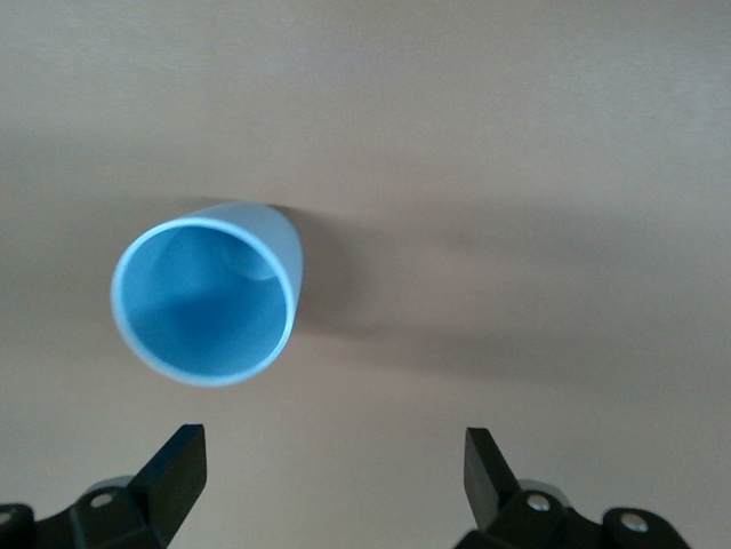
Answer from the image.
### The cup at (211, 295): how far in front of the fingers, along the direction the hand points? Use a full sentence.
The forward offset of the cup at (211, 295) from the gripper's fingertips along the approach axis is 10.8 cm.

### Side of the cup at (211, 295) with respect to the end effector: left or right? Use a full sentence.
Relative to my fingers, the cup at (211, 295) is on my left.

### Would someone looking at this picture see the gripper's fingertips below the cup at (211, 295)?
Yes.

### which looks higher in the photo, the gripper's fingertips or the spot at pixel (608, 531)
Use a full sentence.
The gripper's fingertips are higher in the photo.

